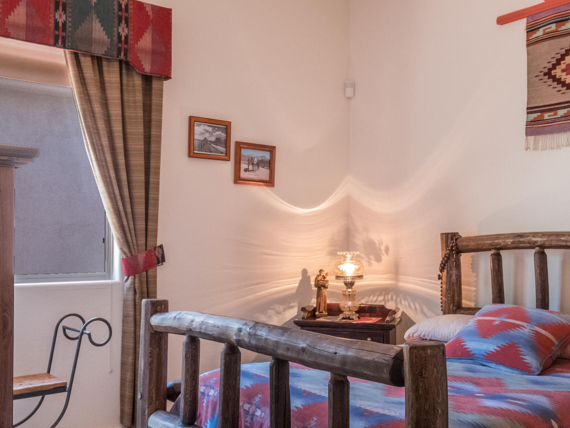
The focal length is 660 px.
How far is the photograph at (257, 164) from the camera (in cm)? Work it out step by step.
Edges: (254, 143), (254, 185)
Actual span ≈ 27.7 cm
Span in the image = 185 - 143 = 42 px
Depth = focal length · actual span / span in the image = 660 · 27.7 / 42 = 435.3 cm
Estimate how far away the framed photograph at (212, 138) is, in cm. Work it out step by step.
Edges: (209, 118), (209, 158)
Actual span ≈ 25.5 cm
Span in the image = 158 - 118 = 40 px
Depth = focal length · actual span / span in the image = 660 · 25.5 / 40 = 420.8 cm
